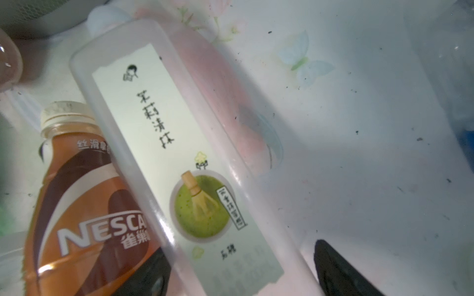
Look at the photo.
Prompt: To put the brown bottle near [92, 250] at the white cap near [65, 111], which way in the frame must it move? Answer with up or down.
Response: up

Prompt: Down or up in the picture: which way must the brown bottle near [92, 250] go to end up at the white label near [180, 143]?
Response: up

Prompt: To bring the white label near [180, 143] to the white cap near [65, 111], is the motion to the right or to the left in the image?
Response: left

Prompt: depth check: moving the white cap near [65, 111] to the white label near [180, 143], does it go closer to the camera or farther from it?
Response: closer

Prompt: The brown bottle near [92, 250] must be brought in line with the gripper. Does it move left or right in the image?
Response: right

